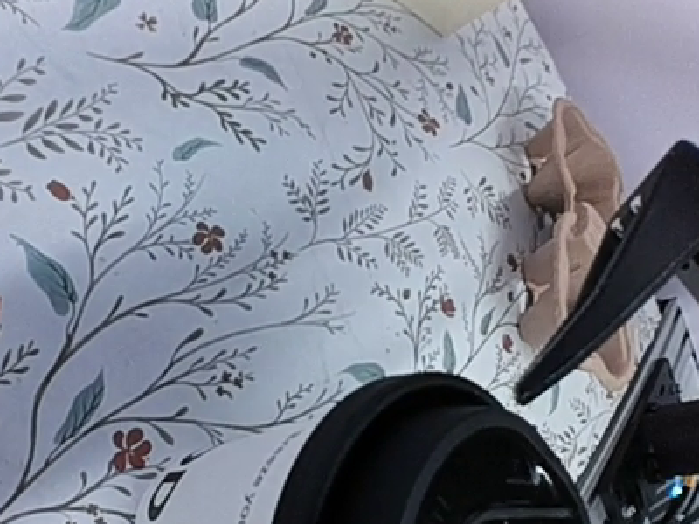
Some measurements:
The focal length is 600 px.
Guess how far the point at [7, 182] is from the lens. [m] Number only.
0.182

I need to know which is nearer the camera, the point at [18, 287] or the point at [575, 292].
point at [18, 287]

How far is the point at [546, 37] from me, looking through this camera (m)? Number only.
0.584

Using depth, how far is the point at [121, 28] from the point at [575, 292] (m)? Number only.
0.321

